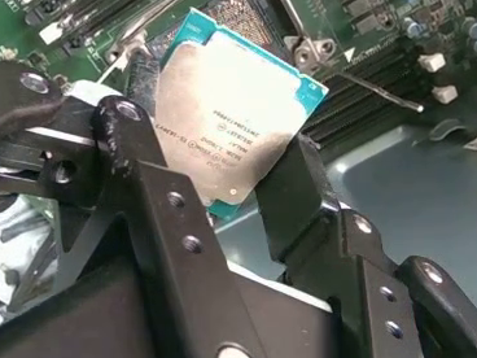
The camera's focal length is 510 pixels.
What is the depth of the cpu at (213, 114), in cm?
14.5
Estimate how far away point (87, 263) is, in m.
0.094
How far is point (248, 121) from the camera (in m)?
0.143
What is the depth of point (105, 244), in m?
0.092
